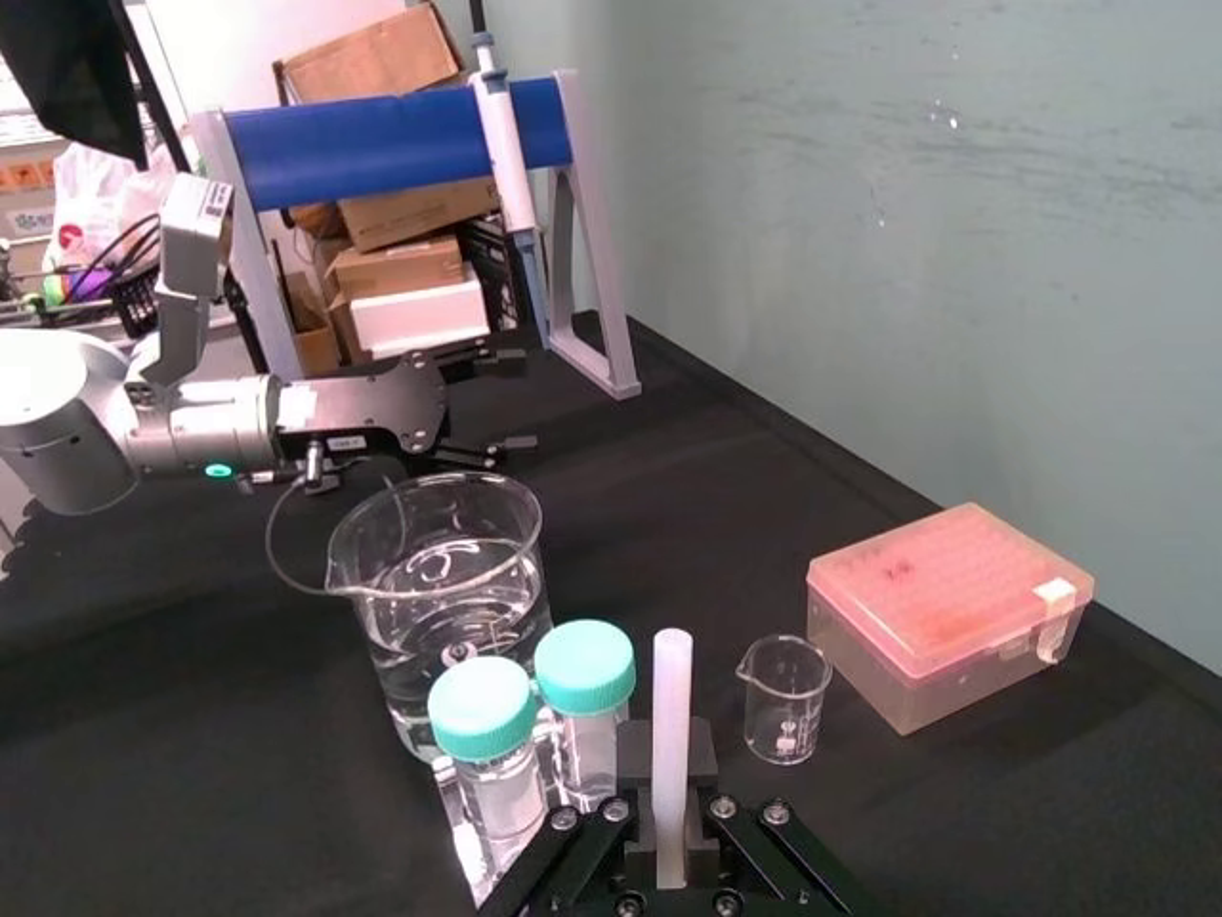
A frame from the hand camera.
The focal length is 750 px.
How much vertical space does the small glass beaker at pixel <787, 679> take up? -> roughly 5.0 cm
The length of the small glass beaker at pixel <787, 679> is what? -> roughly 5.7 cm
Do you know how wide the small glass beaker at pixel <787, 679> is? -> roughly 3.3 cm
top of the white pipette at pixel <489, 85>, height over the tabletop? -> roughly 27.2 cm
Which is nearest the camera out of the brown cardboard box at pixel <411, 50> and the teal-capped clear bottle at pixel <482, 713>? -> the teal-capped clear bottle
